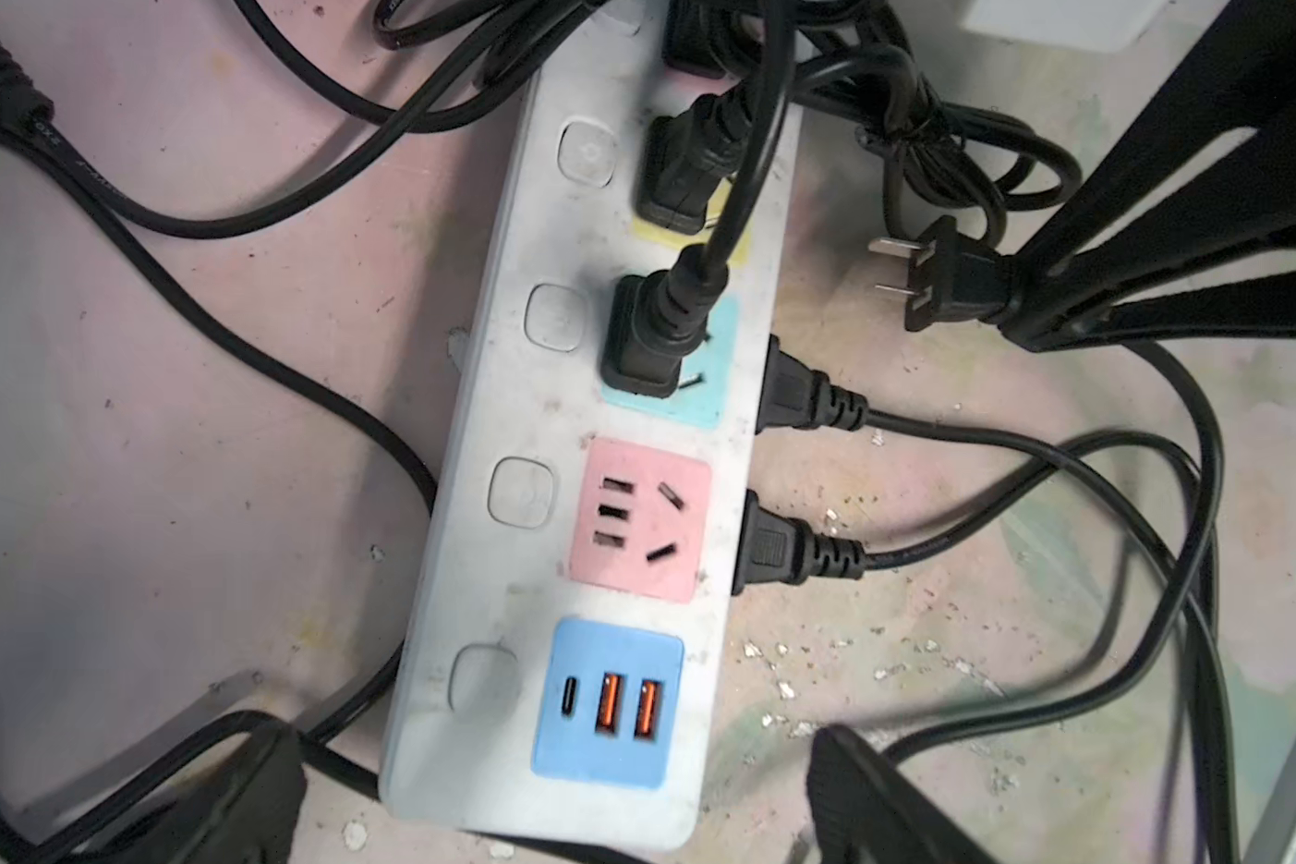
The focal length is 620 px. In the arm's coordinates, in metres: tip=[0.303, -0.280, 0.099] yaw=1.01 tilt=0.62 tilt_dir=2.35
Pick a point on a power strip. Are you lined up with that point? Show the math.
Power strip: at (585, 435)
Where the gripper would land, going straight down: (523, 640)
Offset right in the image ≈ 0.015 m
Offset up in the image ≈ 0.044 m
Image right, in the arm's axes = (cos(yaw), sin(yaw)) = (cos(1.01), sin(1.01)) = (0.532, 0.847)
Image up, in the arm's axes = (-sin(yaw), cos(yaw)) = (-0.847, 0.532)
Move = offset right × image right + offset up × image up = 0.015 × (0.532, 0.847) + 0.044 × (-0.847, 0.532) = (-0.029, 0.036) m
Goal = tip + move = (0.303, -0.280) + (-0.029, 0.036) = (0.274, -0.244) m
Distance to move = √((-0.029)² + 0.036²) = 0.046 m
Lined up (within 0.02 m)? 0.046 ≥ 0.02, so no
